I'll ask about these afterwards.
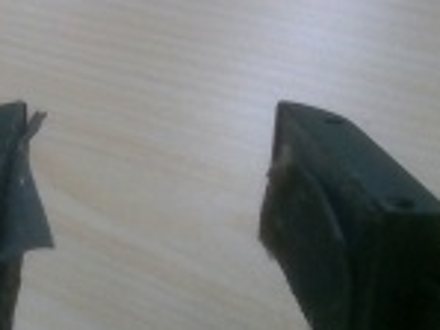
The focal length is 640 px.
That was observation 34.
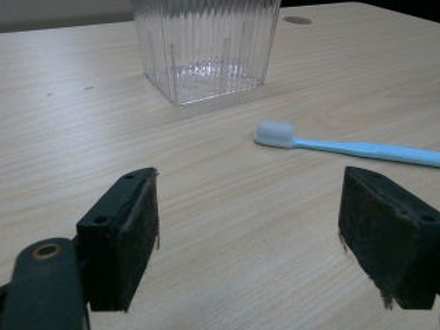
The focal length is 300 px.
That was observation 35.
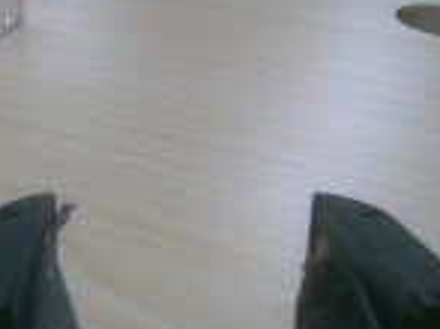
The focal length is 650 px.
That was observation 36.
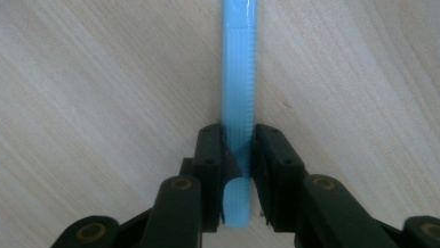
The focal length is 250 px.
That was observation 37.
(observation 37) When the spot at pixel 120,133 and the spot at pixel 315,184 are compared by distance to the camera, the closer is the spot at pixel 315,184.
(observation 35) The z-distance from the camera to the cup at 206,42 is 23.0 centimetres.
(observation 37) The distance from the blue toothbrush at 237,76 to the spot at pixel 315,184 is 4.1 centimetres.
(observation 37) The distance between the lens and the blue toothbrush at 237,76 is 8.3 centimetres.
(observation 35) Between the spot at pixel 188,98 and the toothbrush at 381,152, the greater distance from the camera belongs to the spot at pixel 188,98.
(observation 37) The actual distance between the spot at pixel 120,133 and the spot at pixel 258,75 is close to 6.8 centimetres.
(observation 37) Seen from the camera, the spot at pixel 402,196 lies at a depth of 11.2 centimetres.
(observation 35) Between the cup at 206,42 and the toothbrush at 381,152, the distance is 15.2 centimetres.
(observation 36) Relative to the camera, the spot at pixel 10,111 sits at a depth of 27.1 centimetres.
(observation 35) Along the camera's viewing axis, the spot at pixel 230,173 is 19.3 centimetres out.
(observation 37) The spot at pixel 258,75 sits 10.3 centimetres from the camera.
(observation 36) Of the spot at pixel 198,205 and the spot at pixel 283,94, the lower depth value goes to the spot at pixel 198,205.
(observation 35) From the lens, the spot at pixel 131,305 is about 12.6 centimetres away.
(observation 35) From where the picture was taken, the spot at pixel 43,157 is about 19.8 centimetres away.
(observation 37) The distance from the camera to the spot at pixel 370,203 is 11.5 centimetres.
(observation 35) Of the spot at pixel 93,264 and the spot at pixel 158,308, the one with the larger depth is the spot at pixel 158,308.
